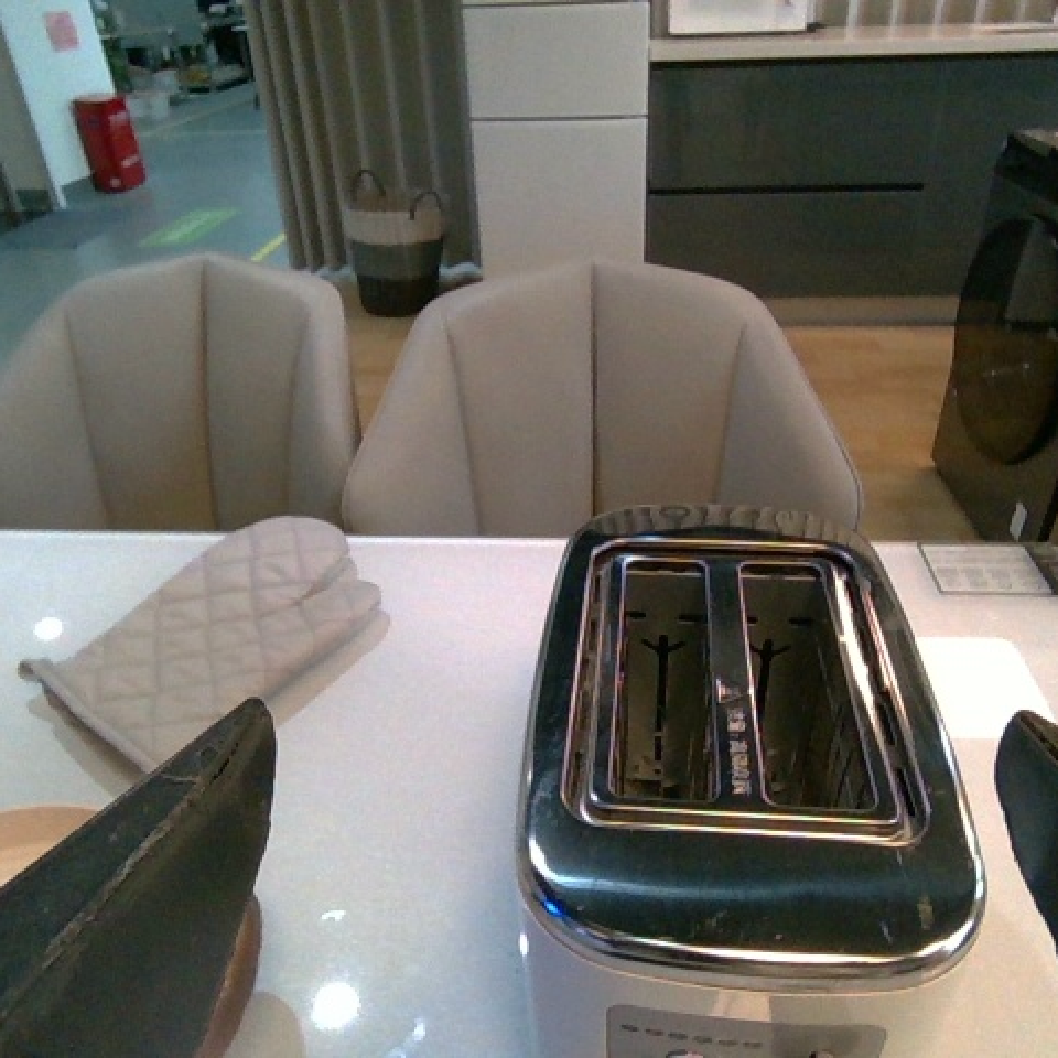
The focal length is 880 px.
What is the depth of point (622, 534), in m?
0.428
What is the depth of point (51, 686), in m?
0.568
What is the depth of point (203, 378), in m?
0.986
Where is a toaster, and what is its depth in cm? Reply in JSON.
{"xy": [750, 869], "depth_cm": 26.9}
